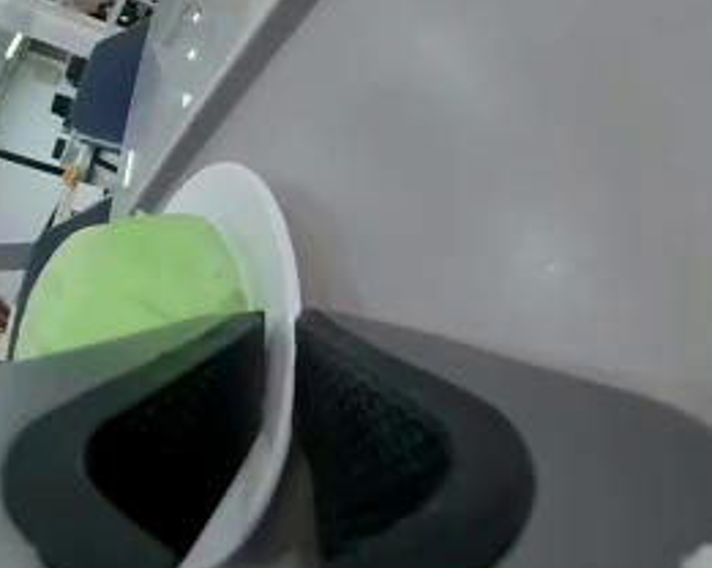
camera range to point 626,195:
0.082 m
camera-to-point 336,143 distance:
0.151 m
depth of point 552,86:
0.091 m
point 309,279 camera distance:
0.159 m
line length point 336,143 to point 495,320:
0.086 m
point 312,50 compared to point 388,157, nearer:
point 388,157
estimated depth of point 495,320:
0.106 m
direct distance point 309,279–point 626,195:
0.108 m
